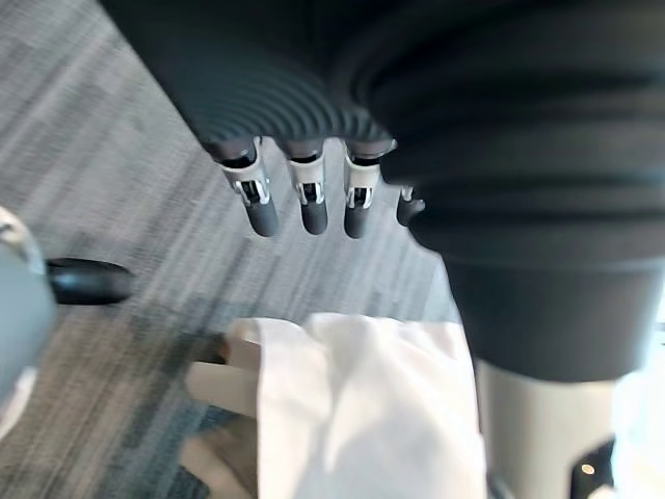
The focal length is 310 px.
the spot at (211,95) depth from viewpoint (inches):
3.1
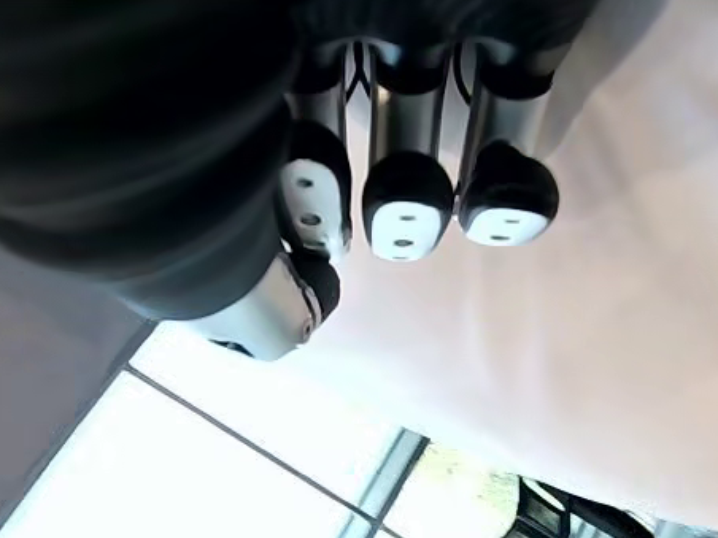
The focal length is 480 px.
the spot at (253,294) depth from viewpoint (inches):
3.7
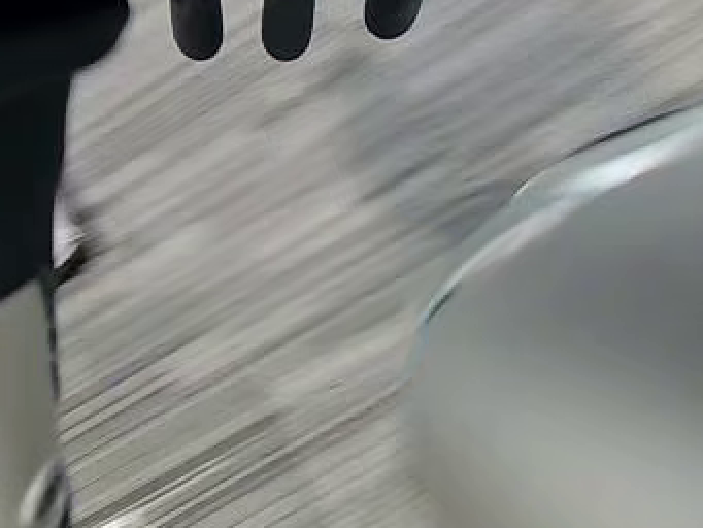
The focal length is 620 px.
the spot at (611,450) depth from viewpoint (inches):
7.3
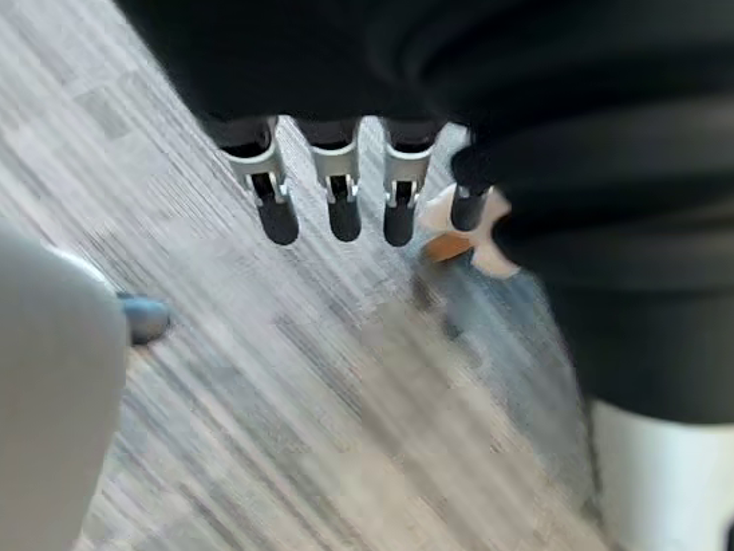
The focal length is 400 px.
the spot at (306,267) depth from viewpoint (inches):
23.6
